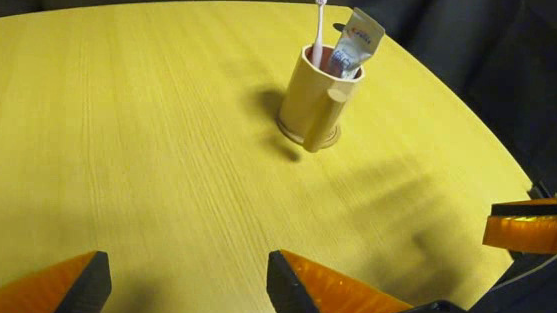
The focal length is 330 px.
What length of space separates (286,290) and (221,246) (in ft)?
0.528

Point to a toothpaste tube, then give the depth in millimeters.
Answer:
(357, 44), 314 millimeters

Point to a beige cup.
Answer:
(311, 95)

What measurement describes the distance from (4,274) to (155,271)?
133mm

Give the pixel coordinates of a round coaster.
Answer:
[332,140]

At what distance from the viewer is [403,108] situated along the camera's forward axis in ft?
1.692

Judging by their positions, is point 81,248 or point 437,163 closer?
point 81,248

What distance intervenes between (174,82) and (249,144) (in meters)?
0.141

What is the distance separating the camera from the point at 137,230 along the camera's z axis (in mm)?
254

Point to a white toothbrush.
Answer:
[319, 20]

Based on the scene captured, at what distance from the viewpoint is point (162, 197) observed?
0.930 ft

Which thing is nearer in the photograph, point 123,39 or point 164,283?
point 164,283

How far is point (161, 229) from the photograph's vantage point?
26.3cm

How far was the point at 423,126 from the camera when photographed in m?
0.498

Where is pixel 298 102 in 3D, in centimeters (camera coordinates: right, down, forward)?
(2.4, -6.8, 36.0)

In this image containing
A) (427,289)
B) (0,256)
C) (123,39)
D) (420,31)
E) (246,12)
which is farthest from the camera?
(420,31)

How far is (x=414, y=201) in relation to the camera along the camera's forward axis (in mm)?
387

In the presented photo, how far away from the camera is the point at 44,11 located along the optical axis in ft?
1.327

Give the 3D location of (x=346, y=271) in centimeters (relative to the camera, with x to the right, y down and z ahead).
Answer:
(7.2, 12.7, 29.3)

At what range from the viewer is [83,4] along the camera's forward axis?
0.437 m

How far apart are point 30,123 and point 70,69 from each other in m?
0.117
